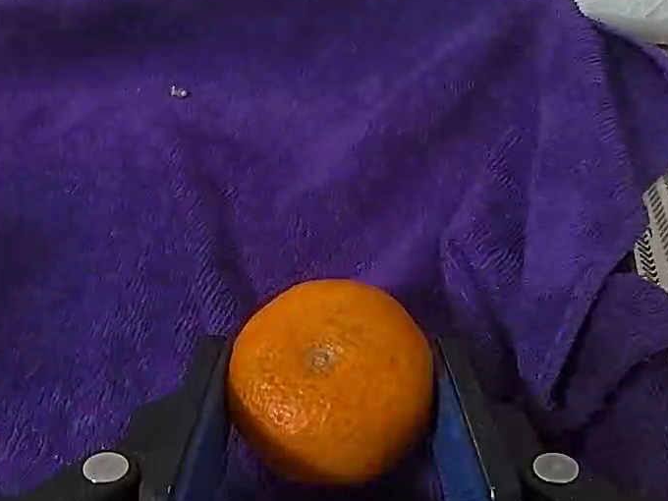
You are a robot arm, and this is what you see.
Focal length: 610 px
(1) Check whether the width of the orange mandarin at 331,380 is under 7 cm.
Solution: Yes
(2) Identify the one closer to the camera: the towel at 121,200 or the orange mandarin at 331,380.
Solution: orange mandarin
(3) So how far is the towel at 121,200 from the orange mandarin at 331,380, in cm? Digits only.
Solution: 9.7
